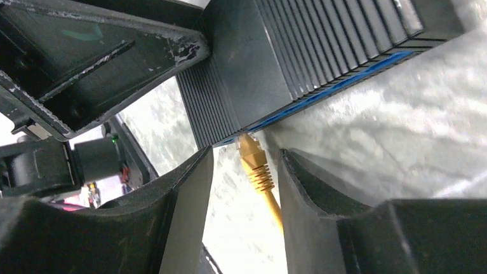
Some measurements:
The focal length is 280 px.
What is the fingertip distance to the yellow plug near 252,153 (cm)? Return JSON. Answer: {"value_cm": 0.8}
